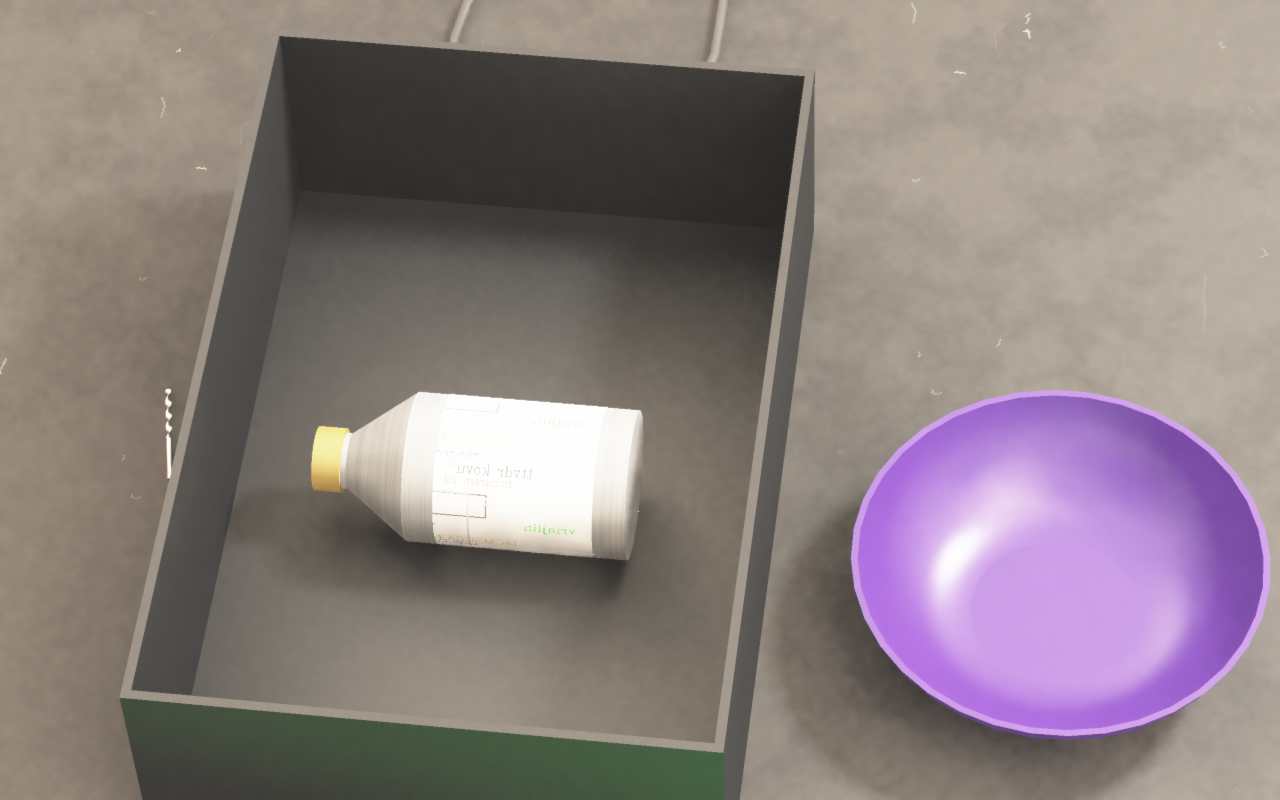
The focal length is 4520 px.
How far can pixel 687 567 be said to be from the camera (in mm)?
2106

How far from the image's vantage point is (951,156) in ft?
7.388

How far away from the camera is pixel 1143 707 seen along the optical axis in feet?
6.679

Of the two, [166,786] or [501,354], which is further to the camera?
[501,354]

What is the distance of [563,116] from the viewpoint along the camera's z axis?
7.136ft

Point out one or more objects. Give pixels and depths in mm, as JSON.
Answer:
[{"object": "bowl", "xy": [1060, 564], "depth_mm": 2100}]

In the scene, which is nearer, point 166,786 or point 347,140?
point 166,786

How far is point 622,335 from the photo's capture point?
218.8cm

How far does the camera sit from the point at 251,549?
211.9 centimetres

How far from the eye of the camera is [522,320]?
7.201 ft

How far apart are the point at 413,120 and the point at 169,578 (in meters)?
0.305

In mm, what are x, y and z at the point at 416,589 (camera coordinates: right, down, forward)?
(-104, 88, 2103)

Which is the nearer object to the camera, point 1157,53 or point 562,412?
point 562,412

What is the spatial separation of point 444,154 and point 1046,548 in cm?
35.8

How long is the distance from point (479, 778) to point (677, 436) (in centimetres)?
26.3

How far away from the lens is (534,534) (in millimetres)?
2073

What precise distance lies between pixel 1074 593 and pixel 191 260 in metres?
0.471

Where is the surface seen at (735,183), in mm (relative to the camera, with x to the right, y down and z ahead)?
(46, -105, 2200)
